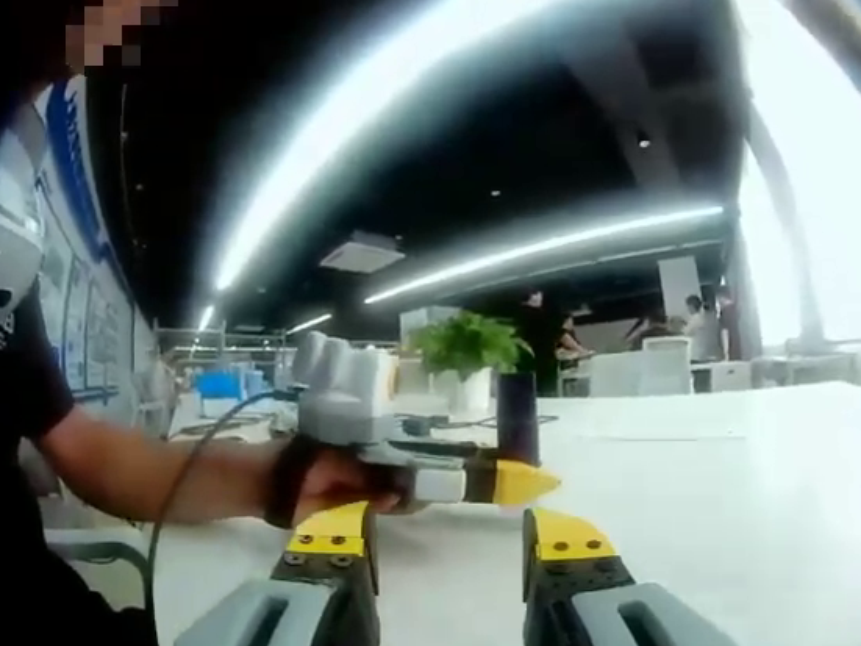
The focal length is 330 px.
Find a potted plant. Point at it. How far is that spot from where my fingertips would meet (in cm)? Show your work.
Where the fingertips would meet: pixel (490, 486), depth ≈ 12.8 cm
Potted plant: pixel (469, 344), depth ≈ 98.5 cm
Ahead = object depth - fingertip depth = 98.5 - 12.8 = 85.7 cm
Right of the fingertips ≈ 0.8 cm
Down from the fingertips ≈ -7.3 cm
Distance = sqrt(ahead^2 + right^2 + down^2) = sqrt(85.7^2 + 0.8^2 + (-7.3)^2) = 86.0 cm
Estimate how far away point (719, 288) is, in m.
3.765
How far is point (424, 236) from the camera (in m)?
3.936
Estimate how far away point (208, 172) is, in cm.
194.5
